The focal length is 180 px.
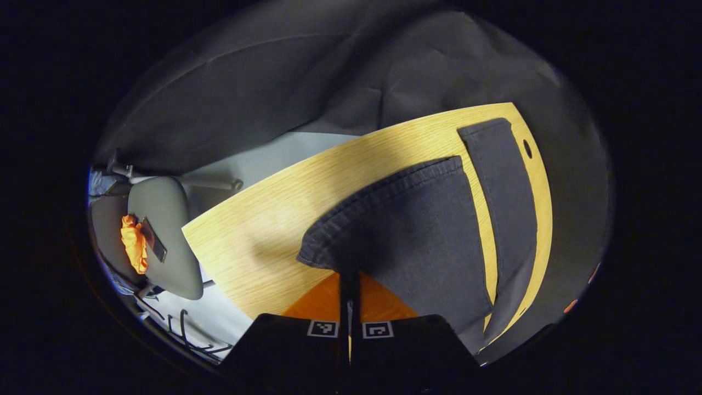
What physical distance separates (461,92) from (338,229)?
658 millimetres

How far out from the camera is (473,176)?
17.9 cm

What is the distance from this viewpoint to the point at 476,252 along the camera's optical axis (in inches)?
6.99

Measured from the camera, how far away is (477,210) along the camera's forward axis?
0.18 metres

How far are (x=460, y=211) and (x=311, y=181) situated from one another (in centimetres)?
16.1

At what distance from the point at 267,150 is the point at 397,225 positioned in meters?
0.94

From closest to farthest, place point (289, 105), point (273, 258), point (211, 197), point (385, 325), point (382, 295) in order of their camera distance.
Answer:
point (385, 325), point (382, 295), point (273, 258), point (289, 105), point (211, 197)

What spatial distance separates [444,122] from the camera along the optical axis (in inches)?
6.51

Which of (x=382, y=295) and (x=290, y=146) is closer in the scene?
(x=382, y=295)

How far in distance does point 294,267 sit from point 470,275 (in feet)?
0.71

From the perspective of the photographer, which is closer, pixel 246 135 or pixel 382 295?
pixel 382 295

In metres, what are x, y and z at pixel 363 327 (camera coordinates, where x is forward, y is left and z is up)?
(0.060, -0.006, -0.066)

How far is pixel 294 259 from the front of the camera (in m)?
0.14

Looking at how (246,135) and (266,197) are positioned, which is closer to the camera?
(266,197)

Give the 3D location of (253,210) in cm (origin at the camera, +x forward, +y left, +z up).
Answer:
(12.7, 7.9, -0.9)

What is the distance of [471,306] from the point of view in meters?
0.18

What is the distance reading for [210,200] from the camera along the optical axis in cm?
77.4

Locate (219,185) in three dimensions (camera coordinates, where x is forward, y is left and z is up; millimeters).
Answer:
(753, 704, 98)

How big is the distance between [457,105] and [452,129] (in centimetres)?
49.9

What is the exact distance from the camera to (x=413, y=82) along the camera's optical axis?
1.550 feet

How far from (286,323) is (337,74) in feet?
2.32

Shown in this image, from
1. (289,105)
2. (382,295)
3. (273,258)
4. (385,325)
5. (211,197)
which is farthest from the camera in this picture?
(211,197)

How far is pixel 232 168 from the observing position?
2.716ft
